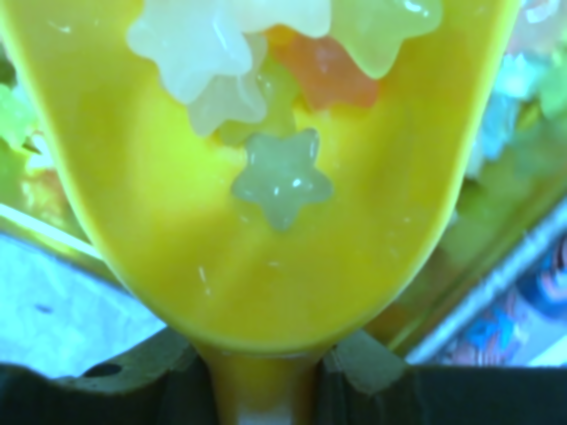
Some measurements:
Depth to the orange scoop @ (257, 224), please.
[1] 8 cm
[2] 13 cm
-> [1]
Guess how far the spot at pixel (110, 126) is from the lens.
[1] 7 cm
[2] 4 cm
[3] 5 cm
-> [1]
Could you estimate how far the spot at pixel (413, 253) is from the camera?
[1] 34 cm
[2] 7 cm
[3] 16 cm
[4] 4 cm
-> [2]
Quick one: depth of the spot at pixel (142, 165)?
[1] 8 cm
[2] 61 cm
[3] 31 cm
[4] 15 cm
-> [1]
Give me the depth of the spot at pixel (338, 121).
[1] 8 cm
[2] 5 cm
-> [1]
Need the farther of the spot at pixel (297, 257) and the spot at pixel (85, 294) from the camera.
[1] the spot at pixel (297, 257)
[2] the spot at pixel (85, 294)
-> [2]
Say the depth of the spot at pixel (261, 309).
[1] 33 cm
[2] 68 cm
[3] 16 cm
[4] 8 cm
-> [4]
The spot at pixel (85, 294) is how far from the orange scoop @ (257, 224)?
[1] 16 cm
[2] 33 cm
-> [1]
